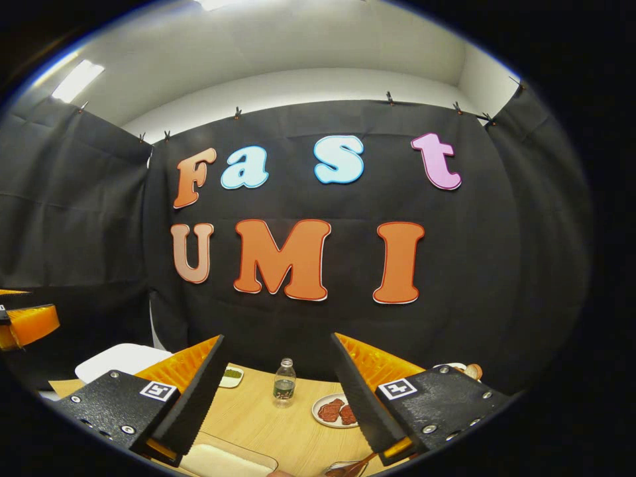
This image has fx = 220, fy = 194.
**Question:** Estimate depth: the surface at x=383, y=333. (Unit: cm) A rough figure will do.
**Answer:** Estimated at 61 cm.

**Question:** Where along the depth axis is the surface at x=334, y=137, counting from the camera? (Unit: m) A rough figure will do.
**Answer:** Roughly 0.72 m from the viewpoint.

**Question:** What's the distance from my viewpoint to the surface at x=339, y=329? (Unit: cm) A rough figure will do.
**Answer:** 64 cm or so.

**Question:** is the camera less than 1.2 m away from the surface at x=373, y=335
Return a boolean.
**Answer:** True

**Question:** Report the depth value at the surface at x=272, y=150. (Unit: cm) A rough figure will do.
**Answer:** Estimated at 75 cm.

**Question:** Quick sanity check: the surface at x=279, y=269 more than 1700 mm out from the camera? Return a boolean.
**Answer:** False

